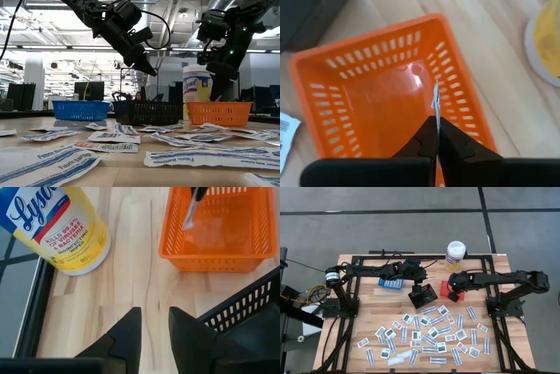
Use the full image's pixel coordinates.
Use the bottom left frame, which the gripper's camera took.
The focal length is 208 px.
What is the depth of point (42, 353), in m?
0.298
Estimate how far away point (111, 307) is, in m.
0.291
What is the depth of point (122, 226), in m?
0.355
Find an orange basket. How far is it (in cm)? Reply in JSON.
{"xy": [222, 218], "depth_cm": 29.0}
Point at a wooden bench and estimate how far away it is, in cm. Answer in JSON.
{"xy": [130, 247], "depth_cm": 32.8}
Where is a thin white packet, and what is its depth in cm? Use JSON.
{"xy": [191, 211], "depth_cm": 24.9}
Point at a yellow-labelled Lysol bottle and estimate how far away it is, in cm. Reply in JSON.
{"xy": [36, 216], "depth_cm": 22.7}
